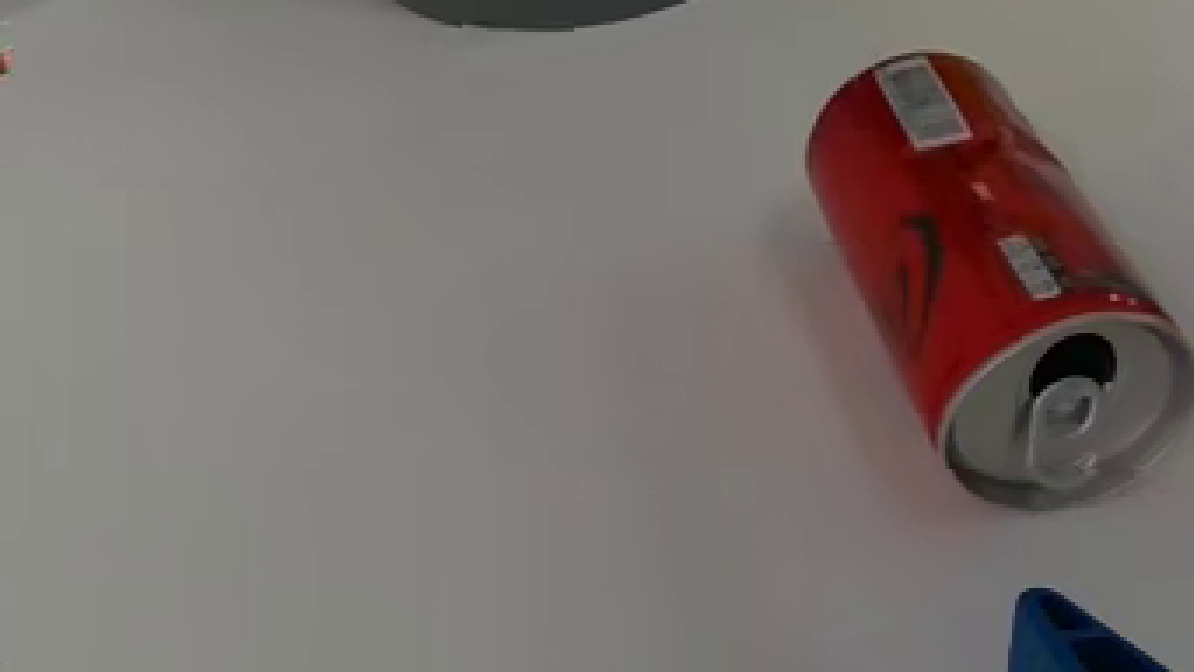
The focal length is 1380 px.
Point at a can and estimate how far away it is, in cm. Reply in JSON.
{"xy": [989, 274], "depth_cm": 27.3}
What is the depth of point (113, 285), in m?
0.39
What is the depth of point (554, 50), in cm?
46.3
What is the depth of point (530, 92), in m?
0.45
